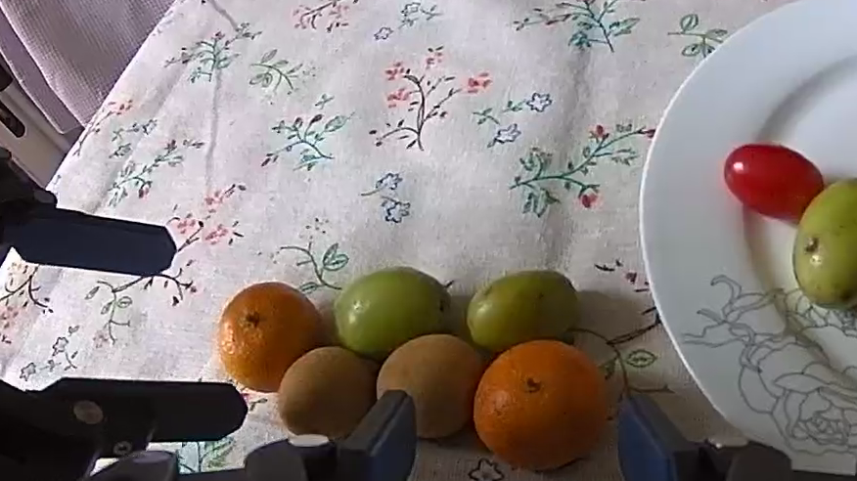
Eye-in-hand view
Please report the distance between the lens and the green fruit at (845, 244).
17.0 centimeters
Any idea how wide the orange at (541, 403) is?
3.3 centimeters
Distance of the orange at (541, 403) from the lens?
17.1 centimeters
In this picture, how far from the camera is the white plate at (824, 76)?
23.0 centimeters
